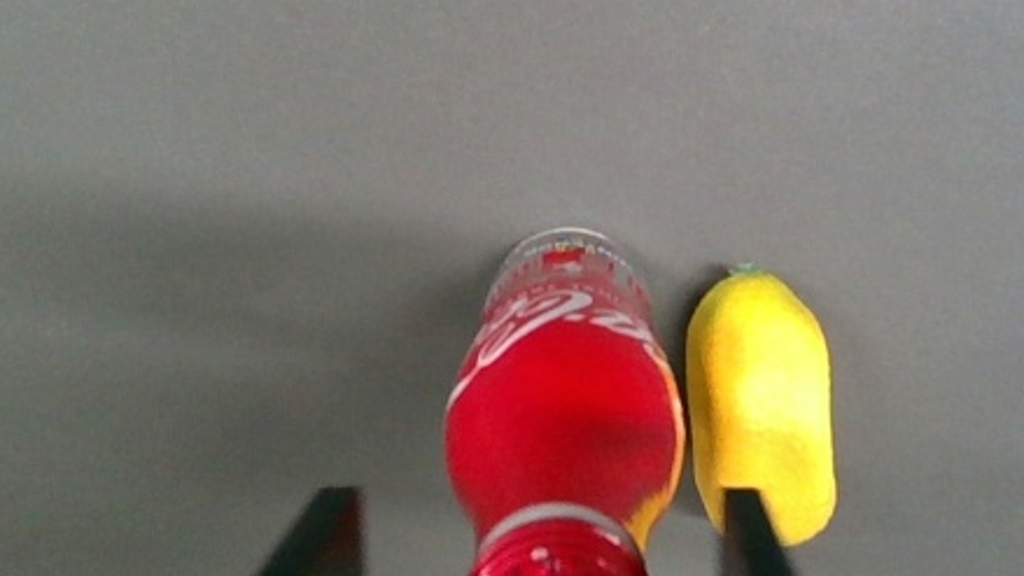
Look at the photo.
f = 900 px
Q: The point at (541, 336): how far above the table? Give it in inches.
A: 4 inches
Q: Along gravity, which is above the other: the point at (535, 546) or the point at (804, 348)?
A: the point at (535, 546)
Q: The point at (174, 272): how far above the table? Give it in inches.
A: 0 inches
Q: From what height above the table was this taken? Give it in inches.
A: 11 inches
